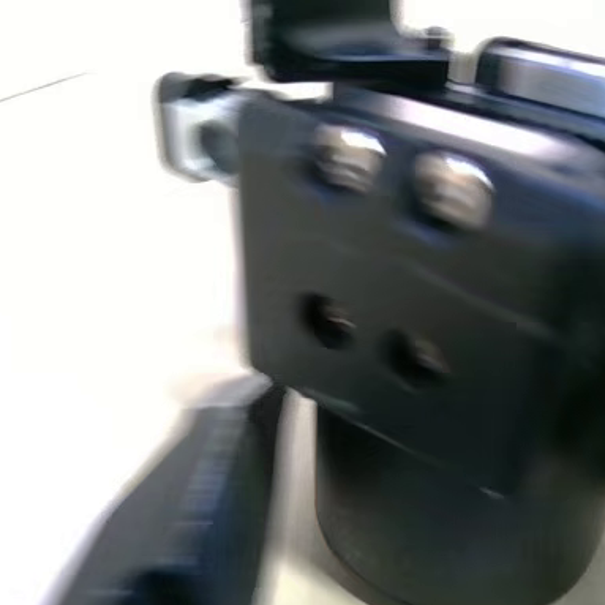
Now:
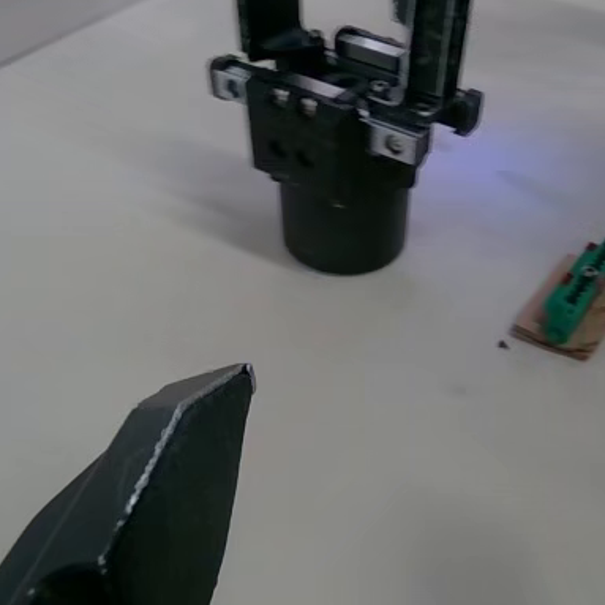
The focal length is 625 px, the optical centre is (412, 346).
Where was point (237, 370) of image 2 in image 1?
on the gripper
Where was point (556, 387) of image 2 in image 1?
out of view
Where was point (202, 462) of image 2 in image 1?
on the gripper
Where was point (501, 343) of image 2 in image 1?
out of view
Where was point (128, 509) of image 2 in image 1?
on the gripper
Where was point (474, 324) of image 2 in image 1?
out of view
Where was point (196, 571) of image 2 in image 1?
on the gripper
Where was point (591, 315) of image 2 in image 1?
out of view
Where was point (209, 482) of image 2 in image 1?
on the gripper
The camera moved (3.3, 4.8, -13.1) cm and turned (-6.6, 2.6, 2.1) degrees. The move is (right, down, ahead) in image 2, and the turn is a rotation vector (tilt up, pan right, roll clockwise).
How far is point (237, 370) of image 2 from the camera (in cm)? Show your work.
Same point in image 1: it moves with the camera, so can't triangulate
Depth ≈ 9.5 cm
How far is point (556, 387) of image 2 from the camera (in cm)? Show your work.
Same point in image 1: out of view, so can't triangulate
Depth ≈ 19.7 cm
